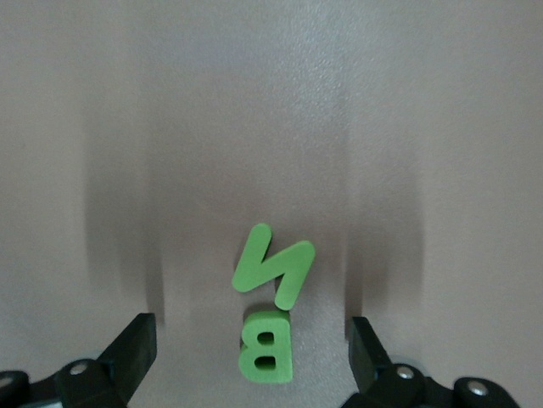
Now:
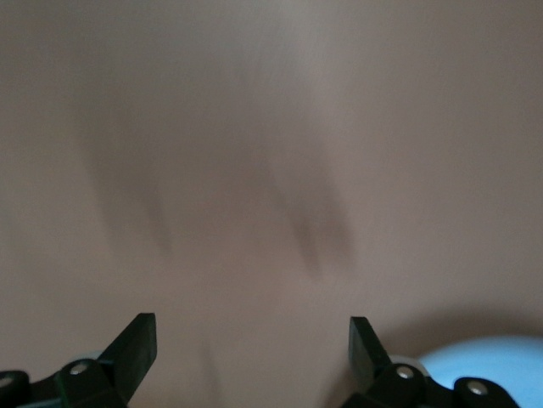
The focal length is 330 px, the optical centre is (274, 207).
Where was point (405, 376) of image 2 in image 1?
on the gripper
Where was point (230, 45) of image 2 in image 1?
out of view
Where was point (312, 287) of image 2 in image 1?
out of view
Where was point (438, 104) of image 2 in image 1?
out of view
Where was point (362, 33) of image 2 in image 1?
out of view
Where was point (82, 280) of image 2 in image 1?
out of view
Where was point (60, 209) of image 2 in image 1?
out of view
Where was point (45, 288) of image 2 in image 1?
out of view
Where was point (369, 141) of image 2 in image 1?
out of view
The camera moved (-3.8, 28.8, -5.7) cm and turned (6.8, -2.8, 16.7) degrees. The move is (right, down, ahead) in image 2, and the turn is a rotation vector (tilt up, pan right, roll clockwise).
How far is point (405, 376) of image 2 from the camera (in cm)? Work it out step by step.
Match in image 1: it moves with the camera, so can't triangulate
Depth by eye ≈ 10.2 cm
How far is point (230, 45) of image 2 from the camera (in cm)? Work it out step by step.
Match in image 1: out of view, so can't triangulate
Depth by eye ≈ 21.3 cm
